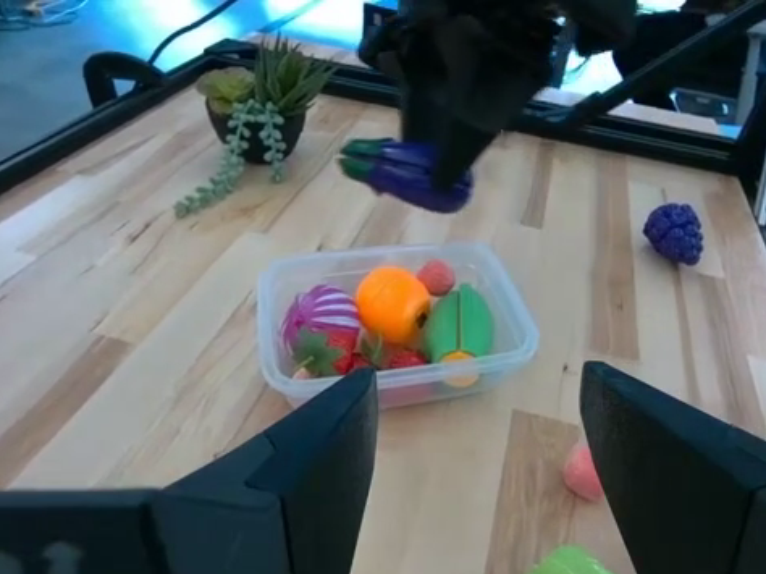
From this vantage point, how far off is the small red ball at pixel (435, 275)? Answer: 15.3 inches
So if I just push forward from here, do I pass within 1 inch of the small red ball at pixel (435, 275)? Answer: no
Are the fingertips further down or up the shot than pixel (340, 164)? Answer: down
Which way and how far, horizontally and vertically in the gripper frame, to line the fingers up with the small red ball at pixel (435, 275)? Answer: left by 0.2 inches, down by 2.5 inches
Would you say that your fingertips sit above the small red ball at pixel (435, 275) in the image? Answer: no
